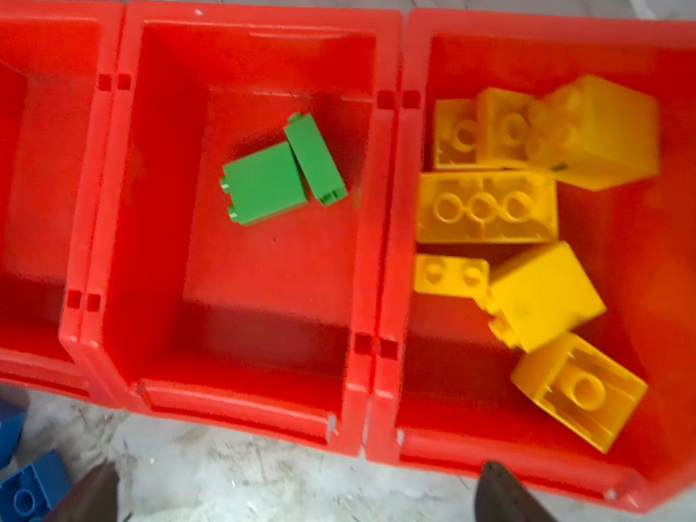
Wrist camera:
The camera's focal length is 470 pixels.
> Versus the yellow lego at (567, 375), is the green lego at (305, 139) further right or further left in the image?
left
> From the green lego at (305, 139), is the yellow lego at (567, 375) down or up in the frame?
down
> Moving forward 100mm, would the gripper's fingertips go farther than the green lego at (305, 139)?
no
